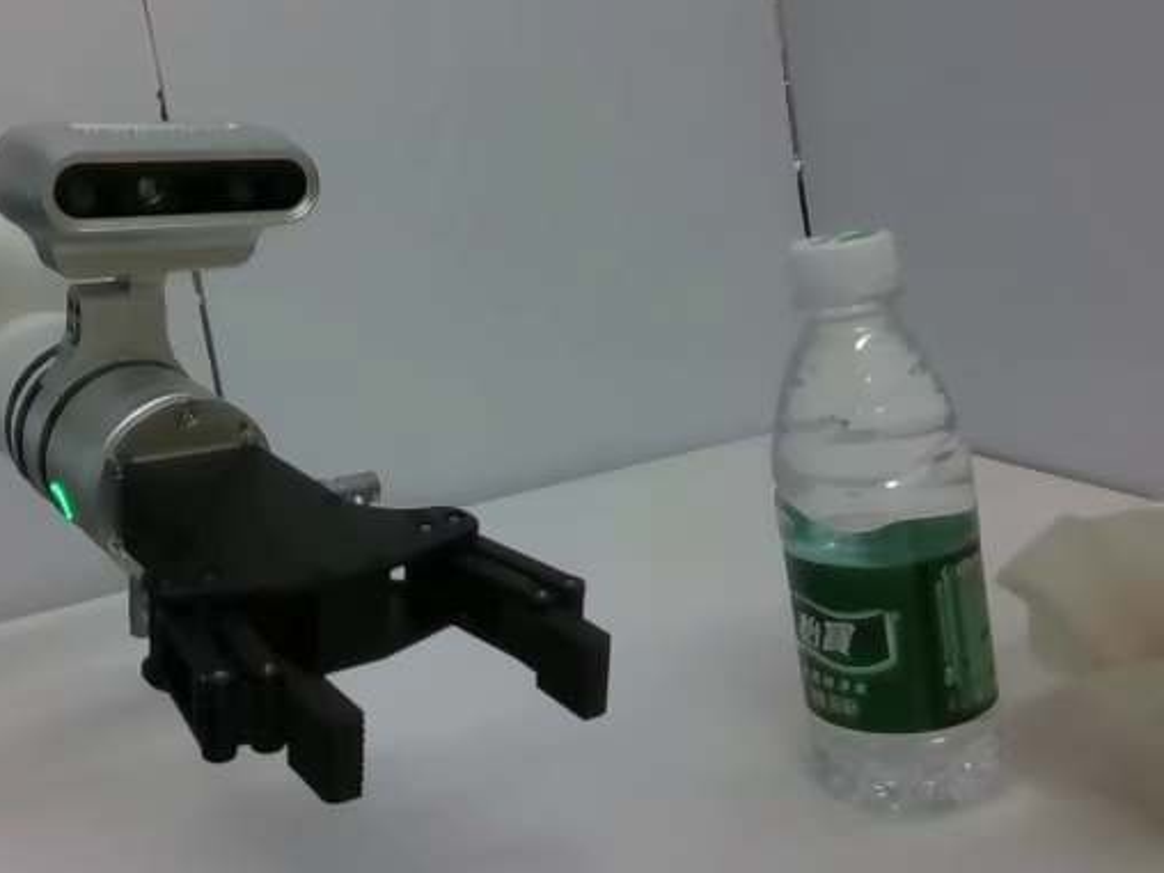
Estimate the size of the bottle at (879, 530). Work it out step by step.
Physical size ~ 17.7 cm
Edge pixels: (845, 235), (912, 811)
Size in the image = sqrt((912 - 845)**2 + (811 - 235)**2) = 580 px
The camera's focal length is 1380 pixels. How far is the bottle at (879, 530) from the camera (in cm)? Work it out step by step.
Depth = focal length * physical size / size in the image = 1380 * 17.7 / 580 = 42.1 cm
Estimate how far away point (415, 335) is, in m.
0.87
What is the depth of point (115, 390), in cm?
42.8
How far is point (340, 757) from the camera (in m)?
0.29
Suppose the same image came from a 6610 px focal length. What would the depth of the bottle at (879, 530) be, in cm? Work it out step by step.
Depth = focal length * physical size / size in the image = 6610 * 17.7 / 580 = 201.7 cm
